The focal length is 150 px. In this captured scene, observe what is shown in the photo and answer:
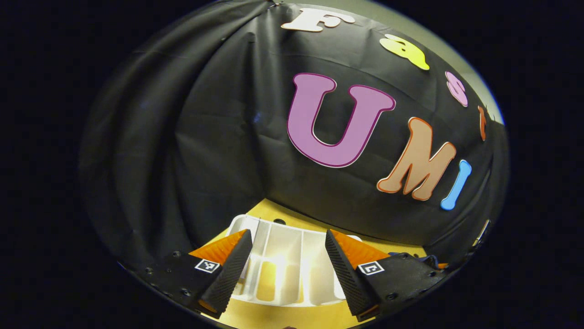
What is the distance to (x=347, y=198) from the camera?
50.1 centimetres

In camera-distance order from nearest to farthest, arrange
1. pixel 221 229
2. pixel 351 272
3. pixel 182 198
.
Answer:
1. pixel 351 272
2. pixel 182 198
3. pixel 221 229

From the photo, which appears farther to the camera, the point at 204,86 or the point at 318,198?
the point at 318,198

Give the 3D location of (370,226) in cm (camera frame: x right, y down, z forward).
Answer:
(34.6, 29.5, 53.2)

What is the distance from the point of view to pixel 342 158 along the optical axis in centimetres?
42.7

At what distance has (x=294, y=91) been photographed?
1.367 feet

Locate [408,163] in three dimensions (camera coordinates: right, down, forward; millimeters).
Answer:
(375, -17, 366)

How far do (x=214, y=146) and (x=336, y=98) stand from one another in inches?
17.61

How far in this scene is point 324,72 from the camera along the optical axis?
35.9 cm

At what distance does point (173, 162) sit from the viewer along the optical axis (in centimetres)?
38.9

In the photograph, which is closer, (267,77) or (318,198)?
(267,77)

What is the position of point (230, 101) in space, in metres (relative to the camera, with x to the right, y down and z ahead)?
(-0.213, -0.259, 0.425)

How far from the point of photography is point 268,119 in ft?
1.57

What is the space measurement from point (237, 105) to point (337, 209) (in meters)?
0.59

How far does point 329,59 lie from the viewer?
33.6 cm

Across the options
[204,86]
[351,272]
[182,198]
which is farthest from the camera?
[182,198]

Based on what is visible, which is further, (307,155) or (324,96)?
(307,155)

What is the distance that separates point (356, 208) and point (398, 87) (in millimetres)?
515

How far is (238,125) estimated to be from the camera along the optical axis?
48.5cm

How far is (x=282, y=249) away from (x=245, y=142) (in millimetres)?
433

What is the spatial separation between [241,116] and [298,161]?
27.4cm

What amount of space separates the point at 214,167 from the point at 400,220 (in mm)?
822

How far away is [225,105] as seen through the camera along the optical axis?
0.42 metres
